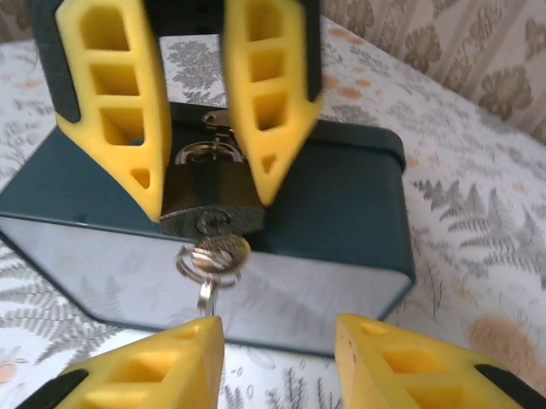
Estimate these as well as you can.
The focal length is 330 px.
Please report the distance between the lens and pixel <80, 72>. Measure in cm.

8 cm.

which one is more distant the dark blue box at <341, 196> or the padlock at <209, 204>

The dark blue box.

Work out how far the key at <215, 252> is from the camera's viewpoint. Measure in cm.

9 cm.

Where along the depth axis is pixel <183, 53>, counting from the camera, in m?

0.49 m.

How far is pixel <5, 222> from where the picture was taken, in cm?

12 cm.

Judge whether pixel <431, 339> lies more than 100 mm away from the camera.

No.

